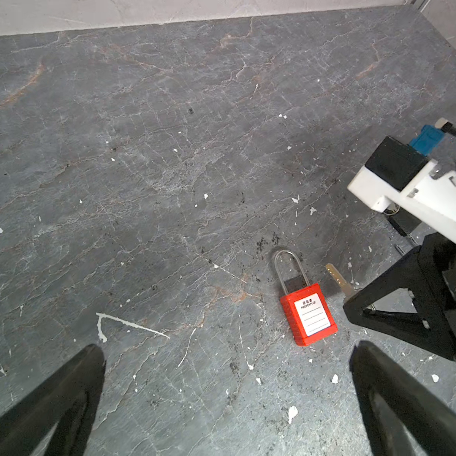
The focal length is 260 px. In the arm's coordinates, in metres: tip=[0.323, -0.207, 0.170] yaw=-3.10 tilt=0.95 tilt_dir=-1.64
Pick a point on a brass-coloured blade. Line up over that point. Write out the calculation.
Brass-coloured blade: at (341, 281)
Going straight down, the gripper lands at: (198, 360)
Gap right in the image ≈ 0.153 m
Gap up in the image ≈ 0.072 m
Image right, in the arm's axes = (cos(yaw), sin(yaw)) = (cos(-3.10), sin(-3.10)) = (-0.999, -0.042)
Image up, in the arm's axes = (-sin(yaw), cos(yaw)) = (0.042, -0.999)
Move = gap right × image right + gap up × image up = 0.153 × (-0.999, -0.042) + 0.072 × (0.042, -0.999) = (-0.150, -0.078) m
Goal = tip + move = (0.323, -0.207) + (-0.150, -0.078) = (0.173, -0.285) m
Distance to move = √((-0.150)² + (-0.078)²) = 0.169 m
Lined up before moving (within 0.02 m)? 0.169 ≥ 0.02, so no
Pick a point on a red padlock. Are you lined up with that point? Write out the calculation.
Red padlock: at (308, 316)
Going straight down, the gripper lands at: (198, 360)
Gap right in the image ≈ 0.102 m
Gap up in the image ≈ 0.035 m
Image right, in the arm's axes = (cos(yaw), sin(yaw)) = (cos(-3.10), sin(-3.10)) = (-0.999, -0.042)
Image up, in the arm's axes = (-sin(yaw), cos(yaw)) = (0.042, -0.999)
Move = gap right × image right + gap up × image up = 0.102 × (-0.999, -0.042) + 0.035 × (0.042, -0.999) = (-0.100, -0.039) m
Goal = tip + move = (0.323, -0.207) + (-0.100, -0.039) = (0.223, -0.246) m
Distance to move = √((-0.100)² + (-0.039)²) = 0.107 m
Lined up (within 0.02 m)? 0.107 ≥ 0.02, so no
